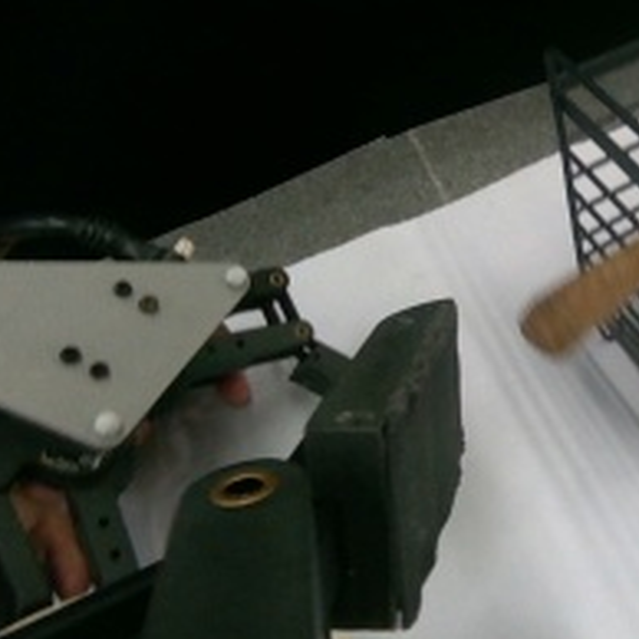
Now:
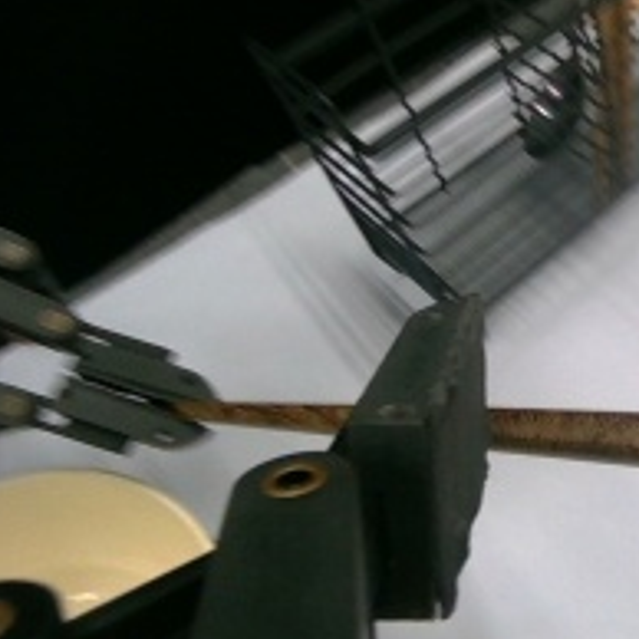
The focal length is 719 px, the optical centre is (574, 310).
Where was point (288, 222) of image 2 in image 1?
[472, 241]
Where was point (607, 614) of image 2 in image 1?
out of view
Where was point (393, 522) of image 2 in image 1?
on the gripper
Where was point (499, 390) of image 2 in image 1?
out of view
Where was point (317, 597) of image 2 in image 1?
on the gripper
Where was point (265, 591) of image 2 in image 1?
on the gripper
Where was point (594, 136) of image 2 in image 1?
out of view
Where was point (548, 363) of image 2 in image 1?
out of view
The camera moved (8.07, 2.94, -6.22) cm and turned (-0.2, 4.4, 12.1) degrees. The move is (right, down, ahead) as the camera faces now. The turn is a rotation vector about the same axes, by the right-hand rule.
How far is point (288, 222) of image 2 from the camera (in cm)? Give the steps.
Same point in image 1: (472, 241)
Lens distortion: small
With the camera's turn undone = (472, 241) rotated by (0.2, -4.4, -12.1) degrees = (403, 267)
Disparity in x = 403 - 288 = 115 px
Pixels from centre = 403 - 574 = -171 px
Depth = (focal length * move right - pixels from centre * move ahead) / disparity = (719 * 8.07 - (-171) * (-6.22)) / 115 = (5802.33 - 1063.62) / 115 = 4738.71 / 115 = 41.2 cm
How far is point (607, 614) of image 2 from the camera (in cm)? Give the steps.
Same point in image 1: out of view, so can't triangulate
Estimated depth: about 25.9 cm
